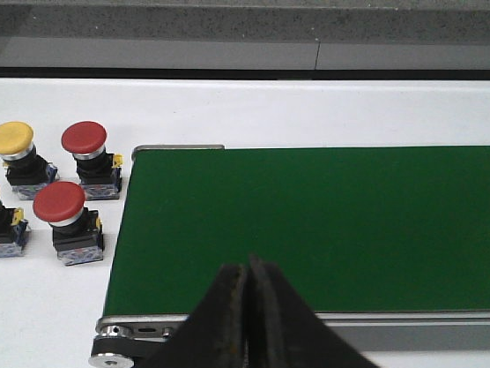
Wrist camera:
- Estimate the red button at <84, 137>'s real width, not how big it looks in the image. I need it in centimetres. Number only.
= 3.7
- Could you check which is nearer to the camera, the yellow button at <11, 137> or the green conveyor belt?
= green conveyor belt
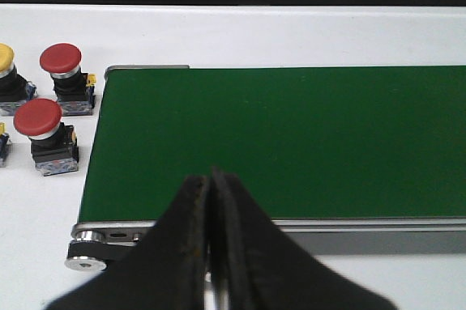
- Could you check which is nearer to the camera, the red button at <61, 57> or the green conveyor belt?
= green conveyor belt
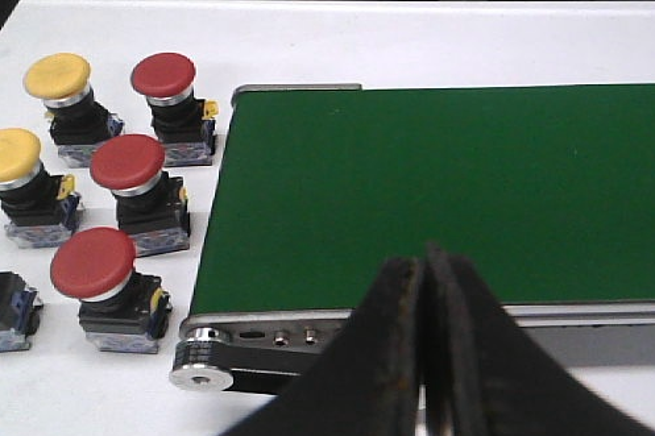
- Could you check which is nearer to the camera, the red button at <95, 261> or the yellow button at <57, 77>?
= red button
